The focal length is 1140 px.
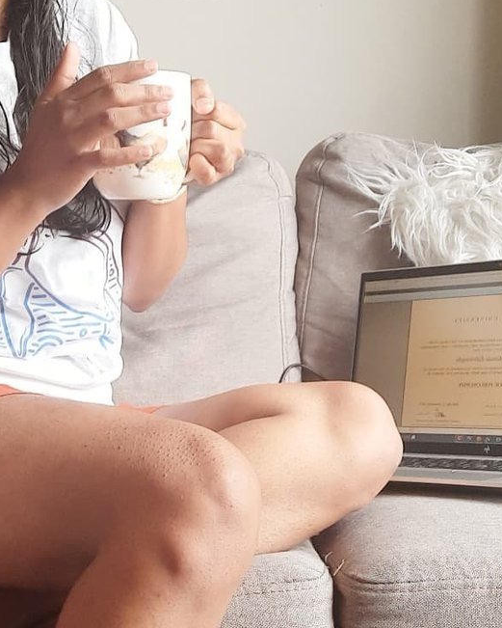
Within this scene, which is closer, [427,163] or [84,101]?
[84,101]

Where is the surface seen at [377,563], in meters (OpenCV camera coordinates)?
(0.11, 0.22, 1.00)

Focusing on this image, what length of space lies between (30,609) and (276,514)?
0.23 metres

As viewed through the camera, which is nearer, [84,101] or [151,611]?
[151,611]

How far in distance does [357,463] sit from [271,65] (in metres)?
1.36

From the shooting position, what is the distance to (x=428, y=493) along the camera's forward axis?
4.09 feet

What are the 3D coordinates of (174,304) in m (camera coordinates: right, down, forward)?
(-0.11, -0.01, 1.61)

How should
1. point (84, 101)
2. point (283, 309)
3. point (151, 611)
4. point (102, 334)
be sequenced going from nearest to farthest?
1. point (151, 611)
2. point (84, 101)
3. point (102, 334)
4. point (283, 309)

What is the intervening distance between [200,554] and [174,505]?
37mm

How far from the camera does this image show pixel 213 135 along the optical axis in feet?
3.64

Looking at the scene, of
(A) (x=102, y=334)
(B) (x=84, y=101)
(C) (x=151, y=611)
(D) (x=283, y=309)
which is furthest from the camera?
(D) (x=283, y=309)

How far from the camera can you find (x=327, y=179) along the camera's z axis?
1.77 meters

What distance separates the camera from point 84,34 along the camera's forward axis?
52.2 inches

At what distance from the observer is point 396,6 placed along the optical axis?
2.29 metres

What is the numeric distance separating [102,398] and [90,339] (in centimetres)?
7

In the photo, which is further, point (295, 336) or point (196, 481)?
point (295, 336)

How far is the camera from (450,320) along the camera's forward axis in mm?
1509

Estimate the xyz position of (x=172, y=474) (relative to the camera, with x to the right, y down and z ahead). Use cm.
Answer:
(-6, 11, 80)

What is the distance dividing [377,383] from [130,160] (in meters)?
0.72

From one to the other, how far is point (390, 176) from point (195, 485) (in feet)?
3.33

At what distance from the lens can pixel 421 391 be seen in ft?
4.92

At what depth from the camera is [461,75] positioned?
2318 millimetres

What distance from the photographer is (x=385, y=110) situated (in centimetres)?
230
